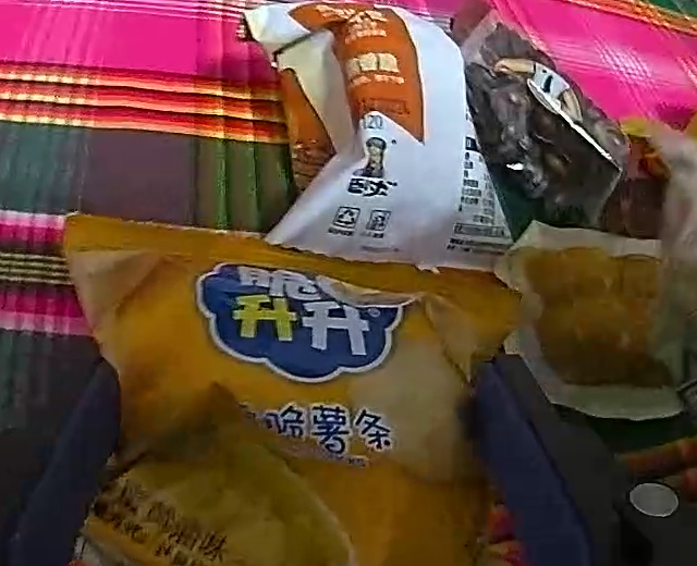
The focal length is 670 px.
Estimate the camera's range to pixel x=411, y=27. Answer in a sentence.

It's about 17.6 cm away.

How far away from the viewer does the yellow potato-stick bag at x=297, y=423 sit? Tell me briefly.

10.9 cm.

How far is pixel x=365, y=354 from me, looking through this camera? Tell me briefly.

11.9 cm, roughly.

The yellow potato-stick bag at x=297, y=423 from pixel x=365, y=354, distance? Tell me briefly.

approx 1.8 cm

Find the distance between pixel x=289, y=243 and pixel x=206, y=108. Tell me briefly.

Estimated: 8.1 cm.

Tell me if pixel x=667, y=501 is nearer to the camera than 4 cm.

Nope.

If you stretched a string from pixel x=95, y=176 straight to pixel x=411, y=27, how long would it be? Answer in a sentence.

They're about 10.2 cm apart.

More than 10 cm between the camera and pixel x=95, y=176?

Yep.

